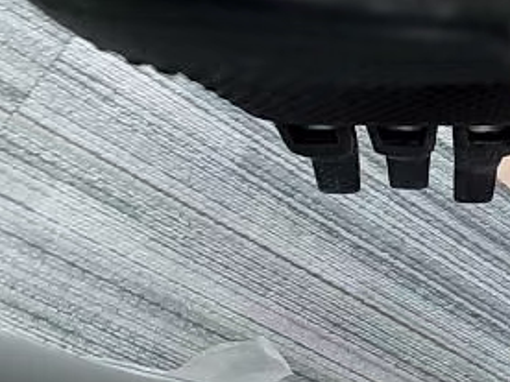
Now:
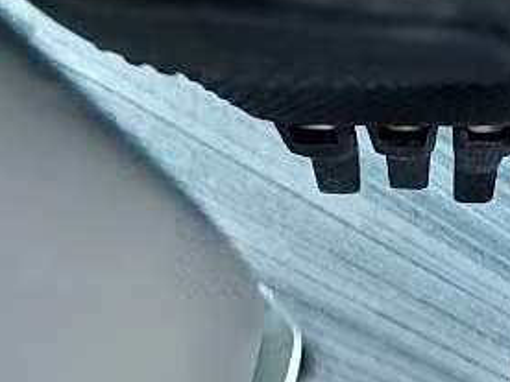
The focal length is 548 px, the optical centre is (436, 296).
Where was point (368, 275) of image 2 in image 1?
[366, 344]
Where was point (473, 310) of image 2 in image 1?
[473, 379]
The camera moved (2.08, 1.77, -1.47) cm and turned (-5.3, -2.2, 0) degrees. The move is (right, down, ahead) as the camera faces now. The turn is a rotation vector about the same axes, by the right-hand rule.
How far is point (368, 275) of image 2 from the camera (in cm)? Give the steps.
Match in image 1: (366, 344)
Lens distortion: small
Corrected for the turn = (366, 344) rotated by (5.3, 2.2, 0) degrees = (388, 293)
Shift in x = 388 - 368 = 20 px
Pixels from centre = 388 - 436 = -48 px
Depth = (focal length · move right - pixels from centre · move ahead) / shift = (548 · 2.08 - (-48) · (-1.47)) / 20 = (1139.84 - 70.56) / 20 = 1069.28 / 20 = 53.5 cm
